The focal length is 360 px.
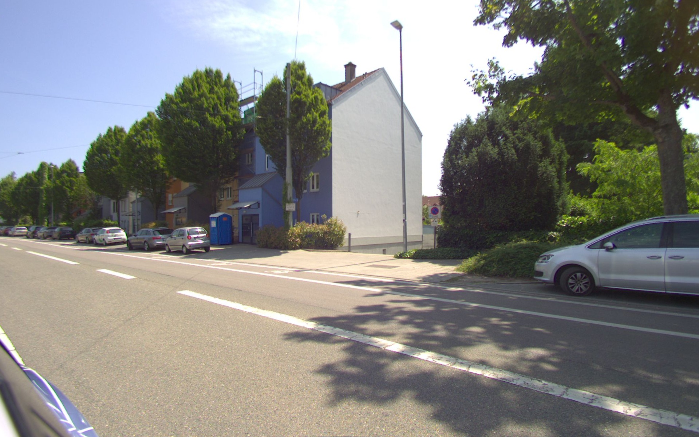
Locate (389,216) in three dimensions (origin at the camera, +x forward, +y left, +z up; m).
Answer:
(28.65, -3.57, 0.06)

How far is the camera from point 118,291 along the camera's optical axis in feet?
26.3

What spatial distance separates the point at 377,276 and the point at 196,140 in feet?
65.7

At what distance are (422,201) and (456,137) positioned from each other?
16327mm

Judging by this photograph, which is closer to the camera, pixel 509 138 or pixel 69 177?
pixel 509 138

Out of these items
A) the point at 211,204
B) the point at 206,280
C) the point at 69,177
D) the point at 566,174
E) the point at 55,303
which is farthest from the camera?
the point at 69,177

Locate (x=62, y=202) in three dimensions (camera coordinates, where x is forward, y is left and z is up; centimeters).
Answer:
(5359, 4159, 212)

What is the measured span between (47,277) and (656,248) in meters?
15.0

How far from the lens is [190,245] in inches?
813

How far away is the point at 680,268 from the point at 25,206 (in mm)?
84667

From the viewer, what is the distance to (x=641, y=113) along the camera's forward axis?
994cm

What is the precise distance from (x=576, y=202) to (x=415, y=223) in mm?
13910

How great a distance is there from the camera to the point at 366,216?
86.8 ft

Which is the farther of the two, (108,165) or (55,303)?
(108,165)

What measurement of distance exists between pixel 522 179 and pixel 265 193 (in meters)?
16.5

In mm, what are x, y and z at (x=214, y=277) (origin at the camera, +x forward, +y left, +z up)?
(10347, 3681, -1659)

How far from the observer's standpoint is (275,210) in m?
25.7

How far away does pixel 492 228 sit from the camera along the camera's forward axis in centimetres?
1829

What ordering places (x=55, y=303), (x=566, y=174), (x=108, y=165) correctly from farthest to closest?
(x=108, y=165) > (x=566, y=174) > (x=55, y=303)

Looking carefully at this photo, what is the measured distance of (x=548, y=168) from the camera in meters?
13.9

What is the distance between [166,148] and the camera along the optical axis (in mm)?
29558

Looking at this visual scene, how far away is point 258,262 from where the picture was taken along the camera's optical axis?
637 inches
